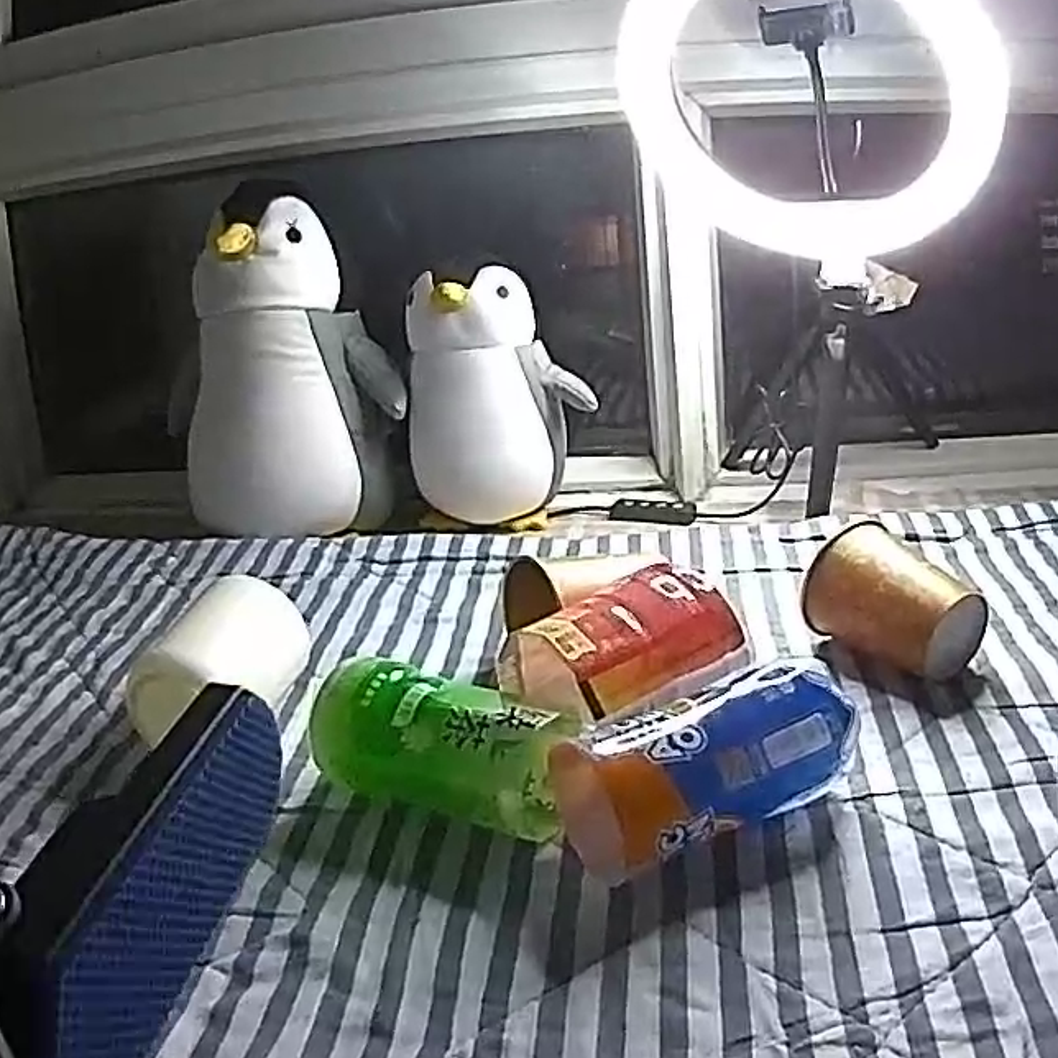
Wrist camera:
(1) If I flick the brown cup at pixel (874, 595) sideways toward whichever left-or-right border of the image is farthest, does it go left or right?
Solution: left
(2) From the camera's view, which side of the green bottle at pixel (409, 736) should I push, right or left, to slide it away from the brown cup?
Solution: right
